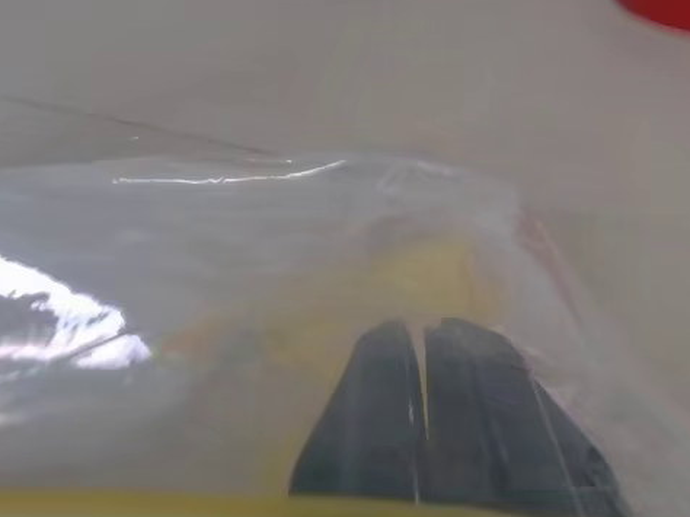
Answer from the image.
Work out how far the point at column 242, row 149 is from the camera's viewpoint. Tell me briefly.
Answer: 22.6 centimetres or so.
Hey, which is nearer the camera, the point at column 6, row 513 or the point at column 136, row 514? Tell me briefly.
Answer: The closer one is the point at column 136, row 514.
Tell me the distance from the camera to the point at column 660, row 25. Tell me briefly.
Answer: 29.2 centimetres.
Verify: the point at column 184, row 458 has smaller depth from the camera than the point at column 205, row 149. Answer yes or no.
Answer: yes
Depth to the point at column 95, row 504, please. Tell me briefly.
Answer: The depth is 12.6 centimetres.
